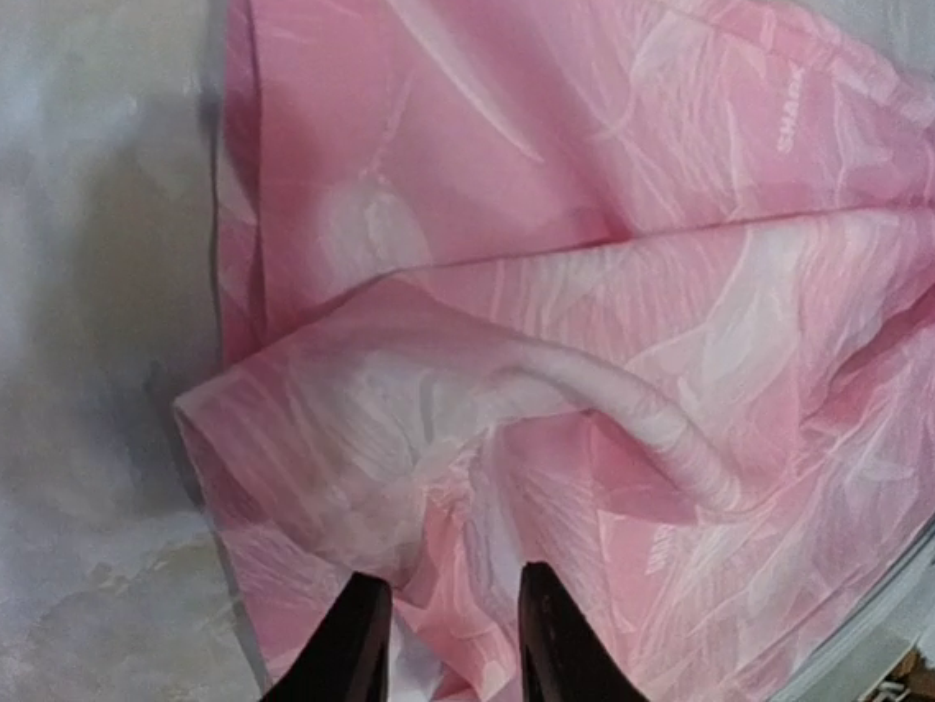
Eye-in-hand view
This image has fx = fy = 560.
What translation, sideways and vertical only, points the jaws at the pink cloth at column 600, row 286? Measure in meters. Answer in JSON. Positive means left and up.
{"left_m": -0.029, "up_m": 0.043}
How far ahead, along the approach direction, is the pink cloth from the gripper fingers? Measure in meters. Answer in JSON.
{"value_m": 0.038}
